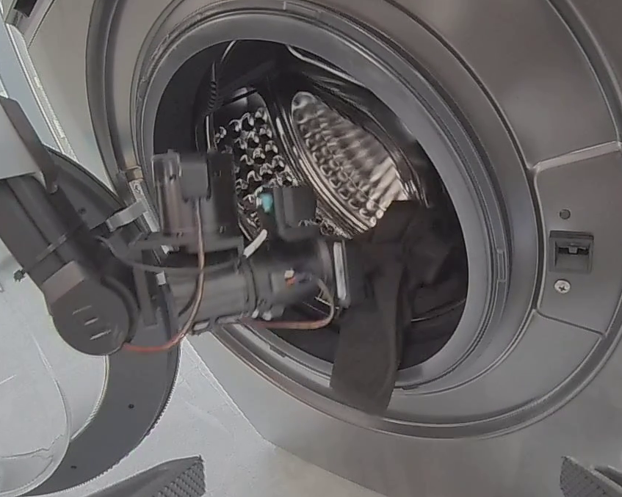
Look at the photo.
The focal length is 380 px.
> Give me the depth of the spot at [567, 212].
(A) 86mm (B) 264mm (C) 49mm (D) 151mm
D
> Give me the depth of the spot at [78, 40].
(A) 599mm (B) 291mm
B
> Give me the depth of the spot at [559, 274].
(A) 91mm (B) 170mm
B
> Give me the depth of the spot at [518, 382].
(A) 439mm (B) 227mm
B
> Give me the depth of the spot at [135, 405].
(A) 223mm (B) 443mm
B
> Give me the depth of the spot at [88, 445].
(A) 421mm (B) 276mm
A
